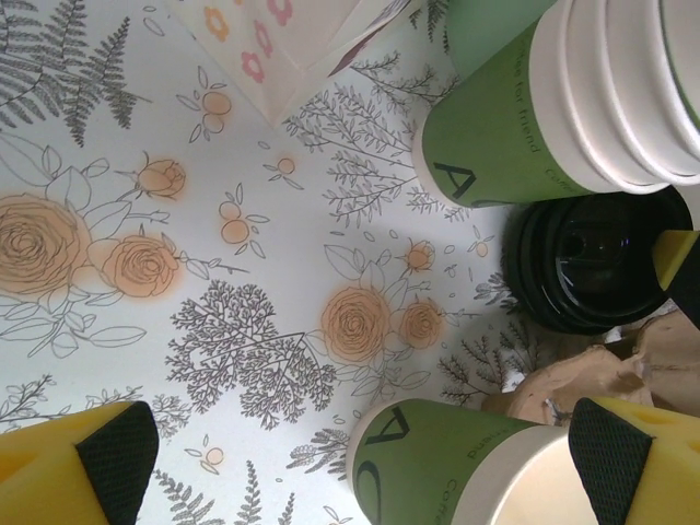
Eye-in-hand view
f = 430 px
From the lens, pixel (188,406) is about 0.19 m away.
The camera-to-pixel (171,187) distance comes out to 0.19 m.
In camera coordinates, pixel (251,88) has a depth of 0.20 m.
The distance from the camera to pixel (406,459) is 0.17 m.
